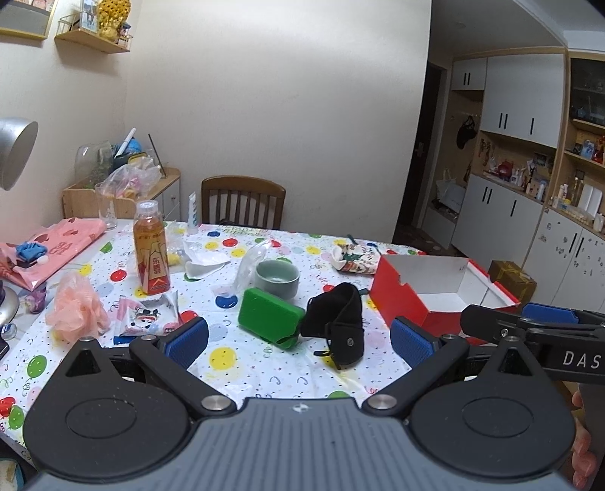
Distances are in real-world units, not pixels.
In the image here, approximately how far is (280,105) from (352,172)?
536 mm

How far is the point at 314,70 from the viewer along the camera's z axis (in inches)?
48.88

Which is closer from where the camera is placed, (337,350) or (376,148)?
(337,350)

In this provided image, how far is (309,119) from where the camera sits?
4.451 ft

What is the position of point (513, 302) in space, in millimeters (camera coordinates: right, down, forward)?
(463, 110, 483)

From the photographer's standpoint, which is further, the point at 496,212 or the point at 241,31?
the point at 496,212

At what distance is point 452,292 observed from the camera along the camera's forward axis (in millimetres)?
686

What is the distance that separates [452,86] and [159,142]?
3121 millimetres

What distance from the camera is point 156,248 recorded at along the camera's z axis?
1.618 ft

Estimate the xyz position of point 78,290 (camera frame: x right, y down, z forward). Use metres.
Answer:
(-0.365, 0.063, 0.358)

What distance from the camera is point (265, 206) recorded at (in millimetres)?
1477

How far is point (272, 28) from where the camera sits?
111.0cm

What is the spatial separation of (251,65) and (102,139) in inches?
32.03

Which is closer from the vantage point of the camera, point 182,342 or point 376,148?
point 182,342

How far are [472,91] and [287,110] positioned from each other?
234.8 centimetres

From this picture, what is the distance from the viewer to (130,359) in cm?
8.0

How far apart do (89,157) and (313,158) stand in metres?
1.088

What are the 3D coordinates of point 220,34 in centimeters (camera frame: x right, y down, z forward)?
(-40.6, -110.5, 108.6)

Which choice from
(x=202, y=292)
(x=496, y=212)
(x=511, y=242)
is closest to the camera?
(x=202, y=292)

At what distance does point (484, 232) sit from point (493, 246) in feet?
0.614

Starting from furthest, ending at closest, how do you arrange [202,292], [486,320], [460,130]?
[460,130] → [202,292] → [486,320]

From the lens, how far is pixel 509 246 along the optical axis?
1912mm

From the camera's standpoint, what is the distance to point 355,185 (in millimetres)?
1552
